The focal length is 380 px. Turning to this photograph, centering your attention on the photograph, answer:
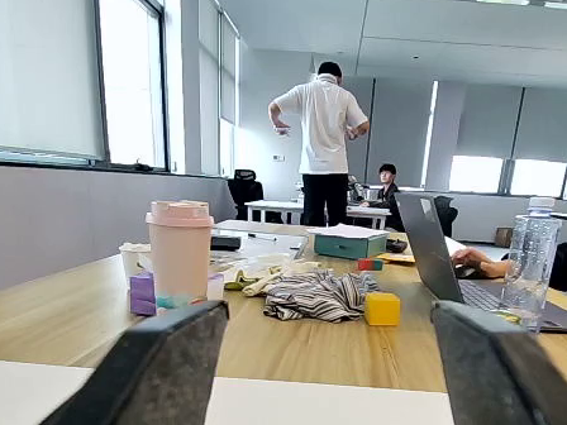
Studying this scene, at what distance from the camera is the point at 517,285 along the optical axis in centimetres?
51.8

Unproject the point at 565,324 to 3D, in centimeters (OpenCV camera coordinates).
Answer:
(47.6, 18.6, 58.8)

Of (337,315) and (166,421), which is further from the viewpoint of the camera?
(337,315)

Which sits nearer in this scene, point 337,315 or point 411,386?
point 411,386

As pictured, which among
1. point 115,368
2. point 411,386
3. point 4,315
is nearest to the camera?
point 115,368

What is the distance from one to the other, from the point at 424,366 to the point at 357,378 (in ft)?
0.31

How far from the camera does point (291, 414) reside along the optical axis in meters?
0.32

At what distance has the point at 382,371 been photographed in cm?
42.2

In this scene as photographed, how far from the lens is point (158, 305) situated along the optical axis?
0.52m

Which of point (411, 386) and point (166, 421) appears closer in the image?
point (166, 421)

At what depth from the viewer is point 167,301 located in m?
0.51

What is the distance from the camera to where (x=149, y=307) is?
57.7cm

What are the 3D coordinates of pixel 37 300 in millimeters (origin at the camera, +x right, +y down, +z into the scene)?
(-380, 139, 621)

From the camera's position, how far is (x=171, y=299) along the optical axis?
51.1cm

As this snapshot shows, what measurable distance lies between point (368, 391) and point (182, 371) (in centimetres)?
33.6

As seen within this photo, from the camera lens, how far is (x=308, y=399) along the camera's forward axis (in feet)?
1.13

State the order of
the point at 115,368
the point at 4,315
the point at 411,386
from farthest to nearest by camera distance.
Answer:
the point at 4,315 > the point at 411,386 > the point at 115,368

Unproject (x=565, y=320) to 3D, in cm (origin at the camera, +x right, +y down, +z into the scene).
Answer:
(49.0, 18.5, 60.6)

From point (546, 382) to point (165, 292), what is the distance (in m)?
0.51

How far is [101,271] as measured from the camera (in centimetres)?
79.6

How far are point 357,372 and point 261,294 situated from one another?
0.31 m

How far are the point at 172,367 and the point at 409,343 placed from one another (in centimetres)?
50.5
